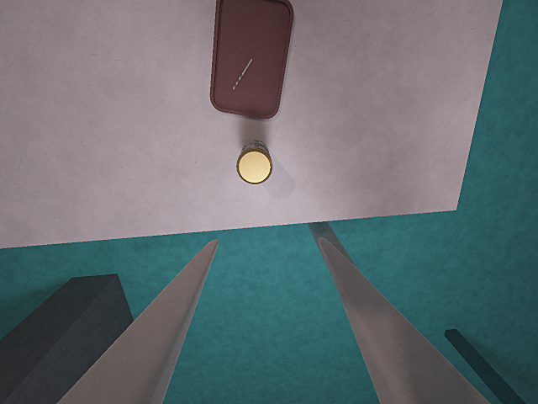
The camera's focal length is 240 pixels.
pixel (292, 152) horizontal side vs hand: Right
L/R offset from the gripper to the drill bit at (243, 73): Left: 0.042 m
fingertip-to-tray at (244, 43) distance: 0.388 m
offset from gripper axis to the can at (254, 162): Left: 0.019 m, up: 0.012 m
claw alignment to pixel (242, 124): Left: 0.047 m, up: 0.062 m
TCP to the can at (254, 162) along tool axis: 0.207 m
